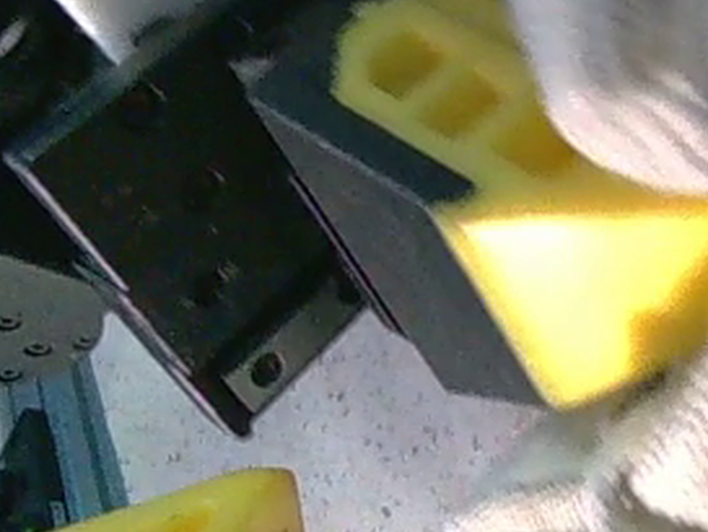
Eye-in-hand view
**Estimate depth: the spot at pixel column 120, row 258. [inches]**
5.9 inches.

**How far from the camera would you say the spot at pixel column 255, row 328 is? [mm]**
169 millimeters.

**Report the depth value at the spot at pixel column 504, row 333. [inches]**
4.9 inches.

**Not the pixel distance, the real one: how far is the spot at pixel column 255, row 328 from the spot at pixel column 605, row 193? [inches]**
3.0 inches.

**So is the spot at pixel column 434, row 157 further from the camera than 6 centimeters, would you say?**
Yes.

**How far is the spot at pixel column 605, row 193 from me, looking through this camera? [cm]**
10.7 centimeters.

